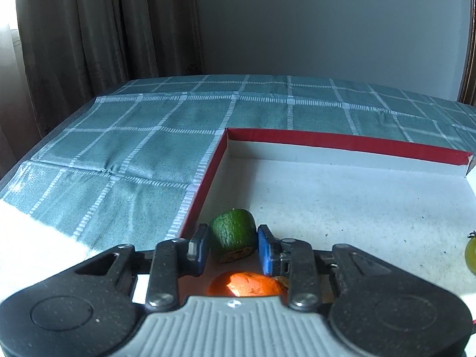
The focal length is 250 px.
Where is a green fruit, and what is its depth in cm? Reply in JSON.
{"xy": [233, 228], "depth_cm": 15.1}
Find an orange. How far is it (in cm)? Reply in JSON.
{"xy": [232, 283], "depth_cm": 11.1}
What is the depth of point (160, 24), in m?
0.88
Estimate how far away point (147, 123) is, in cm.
33.9
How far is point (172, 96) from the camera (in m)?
0.41
